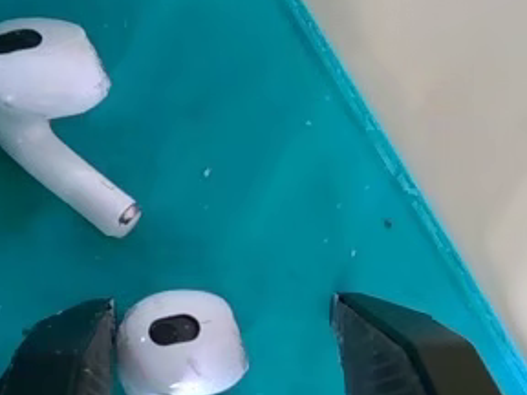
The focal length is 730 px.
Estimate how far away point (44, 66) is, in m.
0.099
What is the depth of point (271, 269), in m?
0.117
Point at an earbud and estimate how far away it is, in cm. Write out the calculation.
Location: (33, 68)
Endpoints: (9, 21), (108, 235)
Size in pixels = √((108 − 9)² + (235 − 21)²) = 236 px
Physical size ≈ 3.3 cm
Distance from the camera = focal length × physical size / size in pixels = 730 × 3.3 / 236 = 10.2 cm
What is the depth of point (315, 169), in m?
0.119
